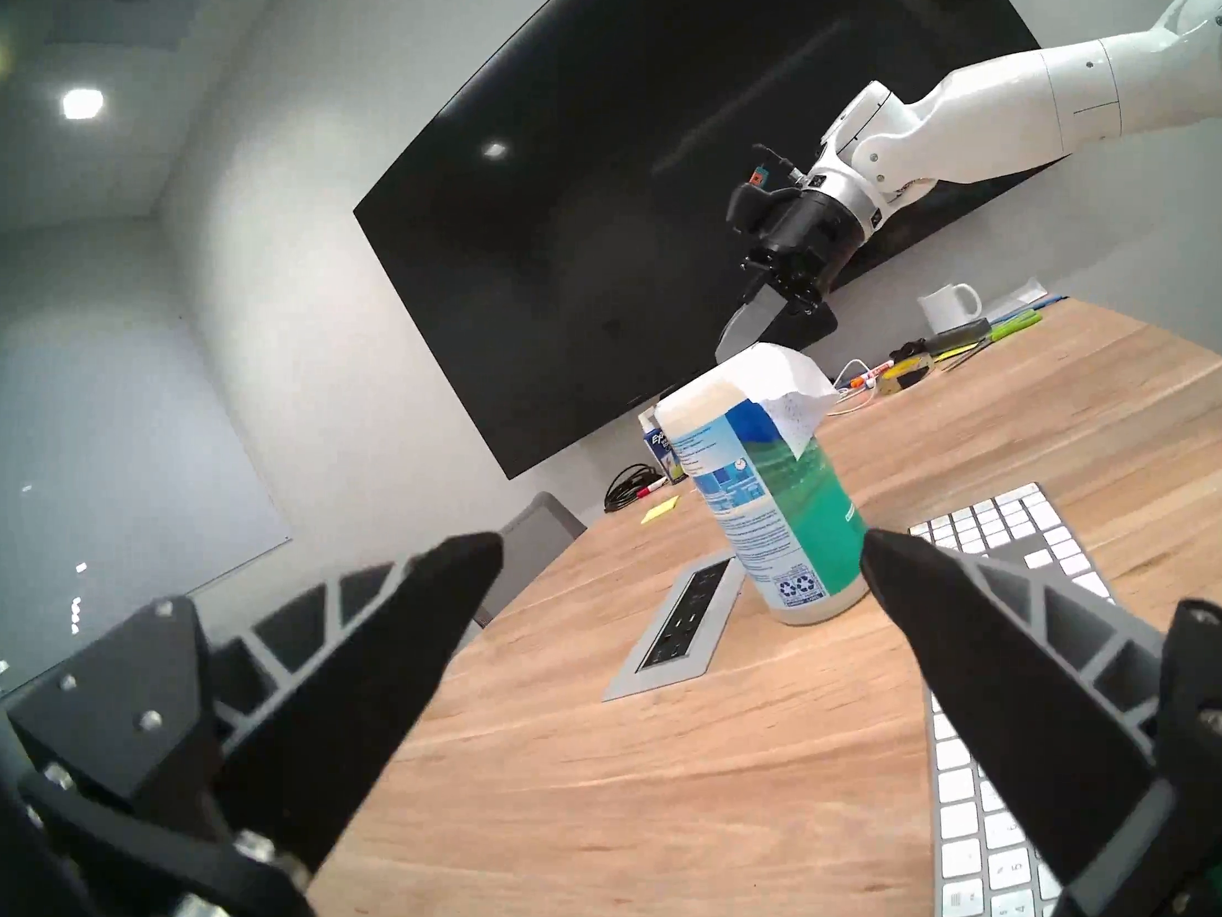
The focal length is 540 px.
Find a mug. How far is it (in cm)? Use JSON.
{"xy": [948, 311], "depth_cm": 108.9}
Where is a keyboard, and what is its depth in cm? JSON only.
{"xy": [997, 895], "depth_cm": 15.2}
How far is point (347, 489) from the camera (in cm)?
202.5
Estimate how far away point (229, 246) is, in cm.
196.3
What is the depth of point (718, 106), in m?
1.120
